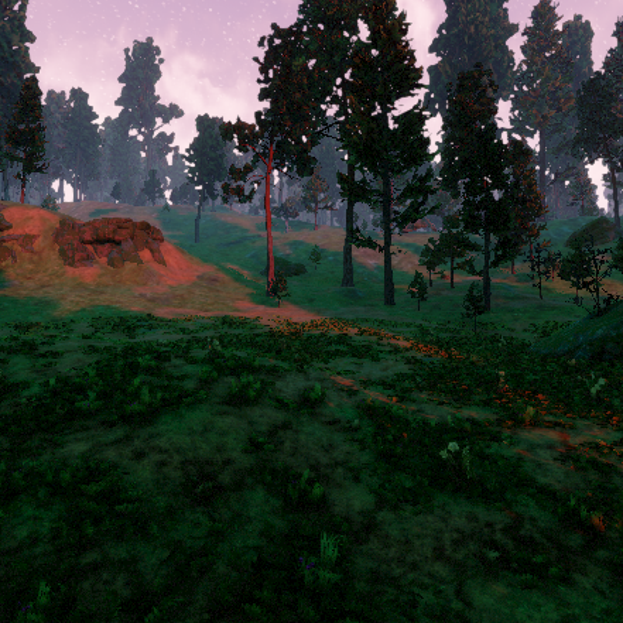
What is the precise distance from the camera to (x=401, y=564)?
6487mm

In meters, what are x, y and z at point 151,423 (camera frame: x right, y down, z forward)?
(-3.02, 2.05, 8.75)

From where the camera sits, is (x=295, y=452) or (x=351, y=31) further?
(x=351, y=31)

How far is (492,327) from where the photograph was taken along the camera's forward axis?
3543 cm

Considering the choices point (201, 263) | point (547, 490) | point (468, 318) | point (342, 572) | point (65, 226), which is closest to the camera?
point (342, 572)

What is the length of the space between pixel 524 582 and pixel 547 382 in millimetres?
12460

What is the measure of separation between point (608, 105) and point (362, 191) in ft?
169

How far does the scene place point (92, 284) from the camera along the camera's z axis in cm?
4588

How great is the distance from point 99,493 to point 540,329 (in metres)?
33.1

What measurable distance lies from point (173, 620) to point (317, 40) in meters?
56.1

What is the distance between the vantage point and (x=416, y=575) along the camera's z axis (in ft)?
20.6

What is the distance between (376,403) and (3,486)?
363 inches

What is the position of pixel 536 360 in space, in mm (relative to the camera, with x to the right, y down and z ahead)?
(10401, 2153, 21765)

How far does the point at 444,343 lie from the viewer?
2897 cm

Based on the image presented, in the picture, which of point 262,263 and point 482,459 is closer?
point 482,459

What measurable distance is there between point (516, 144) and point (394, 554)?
46237mm

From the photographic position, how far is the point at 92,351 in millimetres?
15675

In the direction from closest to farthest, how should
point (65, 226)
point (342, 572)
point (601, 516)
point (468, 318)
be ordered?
point (342, 572)
point (601, 516)
point (468, 318)
point (65, 226)

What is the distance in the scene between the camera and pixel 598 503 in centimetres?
808

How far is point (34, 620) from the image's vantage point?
472cm

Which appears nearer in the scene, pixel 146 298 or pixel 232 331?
pixel 232 331

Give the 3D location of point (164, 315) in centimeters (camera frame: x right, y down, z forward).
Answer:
(-1240, 18, 3799)

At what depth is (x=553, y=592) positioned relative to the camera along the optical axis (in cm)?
599
